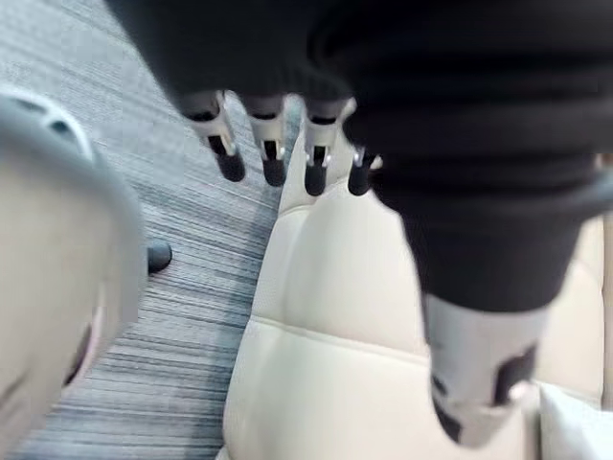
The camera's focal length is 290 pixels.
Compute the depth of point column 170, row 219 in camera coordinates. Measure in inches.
21.0 inches.
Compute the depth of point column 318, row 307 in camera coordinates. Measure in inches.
12.7 inches.
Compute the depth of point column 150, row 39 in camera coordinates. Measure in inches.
2.6 inches.
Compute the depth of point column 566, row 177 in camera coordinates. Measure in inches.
1.9 inches.
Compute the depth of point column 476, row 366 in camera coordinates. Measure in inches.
2.8 inches.
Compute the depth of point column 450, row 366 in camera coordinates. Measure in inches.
2.9 inches.
